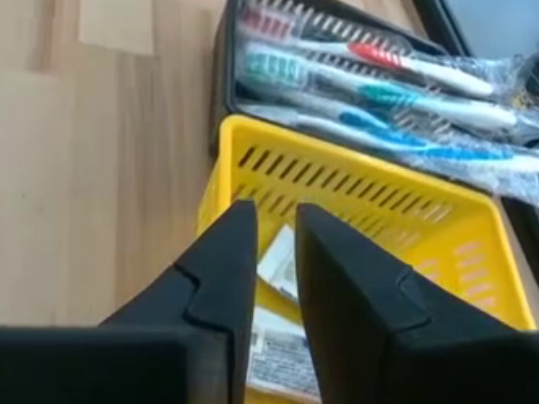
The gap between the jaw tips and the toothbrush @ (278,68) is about 17.5 cm.
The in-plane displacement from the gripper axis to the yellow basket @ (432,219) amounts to 9.0 cm to the right and 8.3 cm down.
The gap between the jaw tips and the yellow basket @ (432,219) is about 18.9 cm.
